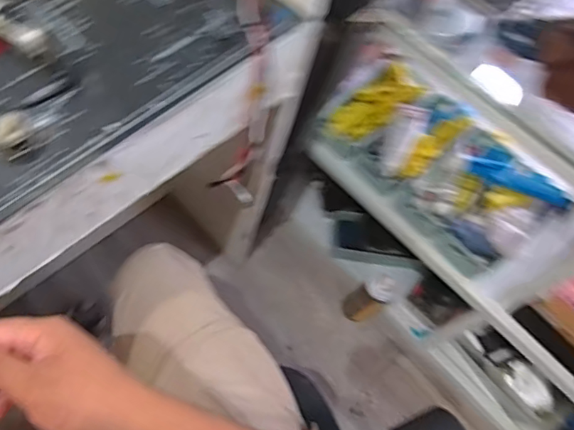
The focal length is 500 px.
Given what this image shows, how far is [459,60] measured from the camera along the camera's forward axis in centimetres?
128.1

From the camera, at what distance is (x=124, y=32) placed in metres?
0.514

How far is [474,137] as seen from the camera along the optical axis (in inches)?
42.51

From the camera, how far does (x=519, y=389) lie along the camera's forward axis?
1144 mm

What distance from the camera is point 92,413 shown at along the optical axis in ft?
0.988

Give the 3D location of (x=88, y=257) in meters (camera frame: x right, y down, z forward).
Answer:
(-0.506, 0.108, 1.206)

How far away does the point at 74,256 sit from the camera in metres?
1.143

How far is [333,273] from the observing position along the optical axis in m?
1.253

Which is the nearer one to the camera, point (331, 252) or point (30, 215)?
point (30, 215)

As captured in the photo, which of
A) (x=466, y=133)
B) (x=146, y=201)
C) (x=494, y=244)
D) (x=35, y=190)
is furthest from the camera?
(x=146, y=201)

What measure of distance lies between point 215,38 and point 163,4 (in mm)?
75

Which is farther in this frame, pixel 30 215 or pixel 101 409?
pixel 30 215

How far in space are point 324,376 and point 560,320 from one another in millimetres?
474

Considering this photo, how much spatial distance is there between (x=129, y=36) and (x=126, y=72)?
5.1 cm

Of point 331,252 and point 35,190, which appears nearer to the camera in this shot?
point 35,190

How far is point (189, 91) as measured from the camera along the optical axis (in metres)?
0.493

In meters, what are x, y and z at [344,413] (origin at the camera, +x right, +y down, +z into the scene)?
(0.114, 0.431, 1.146)

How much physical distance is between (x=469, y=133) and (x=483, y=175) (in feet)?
0.347

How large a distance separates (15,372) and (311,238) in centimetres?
100.4

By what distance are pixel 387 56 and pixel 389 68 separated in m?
0.054

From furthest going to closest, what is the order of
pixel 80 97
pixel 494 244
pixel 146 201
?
1. pixel 146 201
2. pixel 494 244
3. pixel 80 97

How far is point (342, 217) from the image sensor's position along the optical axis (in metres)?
1.273

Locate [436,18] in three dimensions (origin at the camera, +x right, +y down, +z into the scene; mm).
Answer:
(329, -454, 1239)
